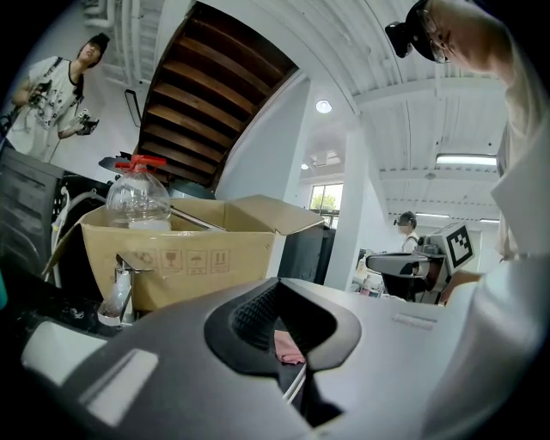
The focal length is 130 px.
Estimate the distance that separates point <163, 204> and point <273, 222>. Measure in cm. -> 41.4 centimetres
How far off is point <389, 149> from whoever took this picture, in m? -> 1.633 metres
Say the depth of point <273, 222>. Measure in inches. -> 19.1 inches
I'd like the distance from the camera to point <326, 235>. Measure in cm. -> 144.5 centimetres
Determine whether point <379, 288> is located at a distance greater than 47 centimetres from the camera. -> yep
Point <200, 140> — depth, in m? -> 1.428 metres
